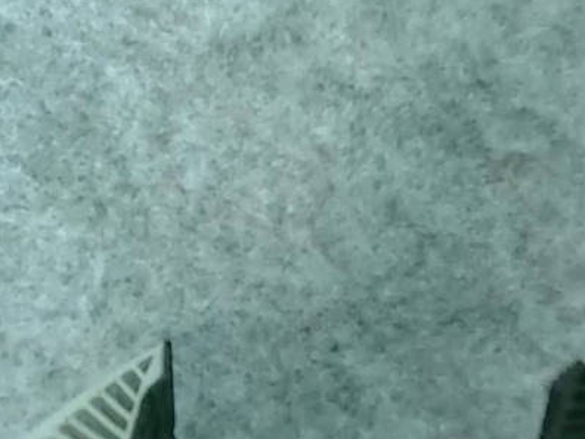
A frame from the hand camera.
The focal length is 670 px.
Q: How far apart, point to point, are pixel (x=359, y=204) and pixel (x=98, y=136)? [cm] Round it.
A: 5cm
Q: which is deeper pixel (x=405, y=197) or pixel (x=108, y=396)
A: pixel (x=405, y=197)
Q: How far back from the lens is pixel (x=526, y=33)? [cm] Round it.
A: 15cm
